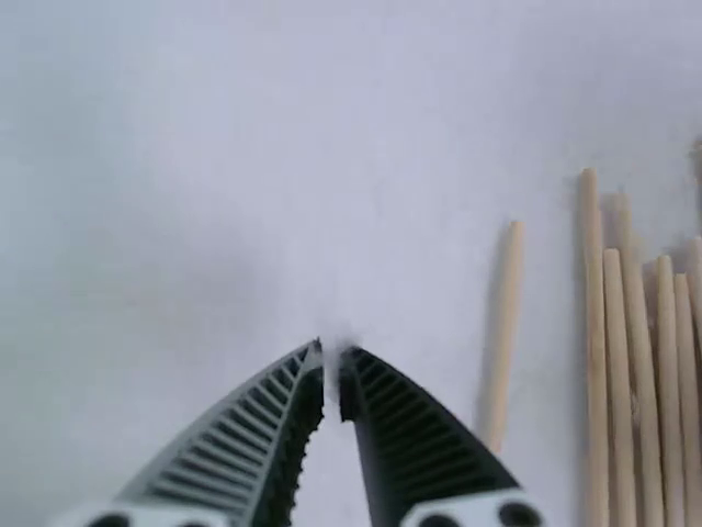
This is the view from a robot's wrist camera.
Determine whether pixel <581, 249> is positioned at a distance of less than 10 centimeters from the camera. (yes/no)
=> no
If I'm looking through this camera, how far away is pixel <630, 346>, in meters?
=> 0.171 meters
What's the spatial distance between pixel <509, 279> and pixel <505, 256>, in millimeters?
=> 8 millimeters
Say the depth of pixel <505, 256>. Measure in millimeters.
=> 177 millimeters
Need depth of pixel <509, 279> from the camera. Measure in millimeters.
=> 176 millimeters
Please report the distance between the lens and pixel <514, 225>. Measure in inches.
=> 7.0 inches
